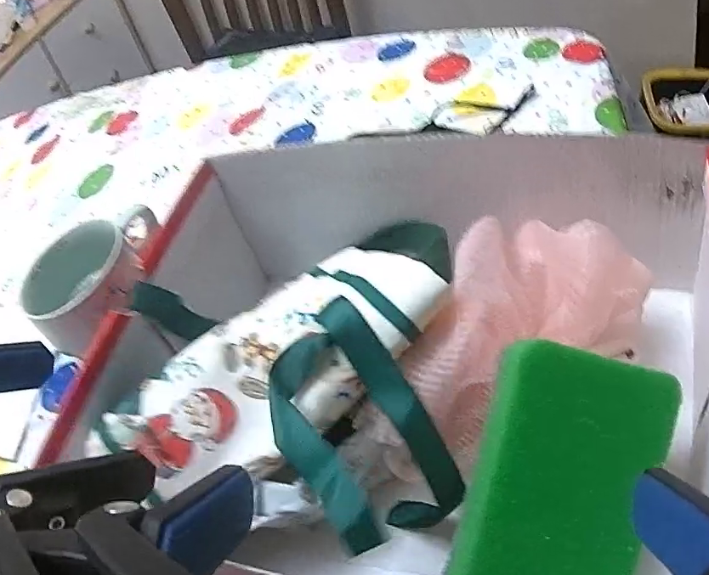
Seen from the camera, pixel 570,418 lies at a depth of 20.3 centimeters.
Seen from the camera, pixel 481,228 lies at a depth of 26.4 centimeters.
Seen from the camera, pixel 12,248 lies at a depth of 57.1 centimeters.
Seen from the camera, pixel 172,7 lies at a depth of 128.0 centimeters.
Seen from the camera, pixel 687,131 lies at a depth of 108.3 centimeters.
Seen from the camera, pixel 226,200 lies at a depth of 36.7 centimeters.
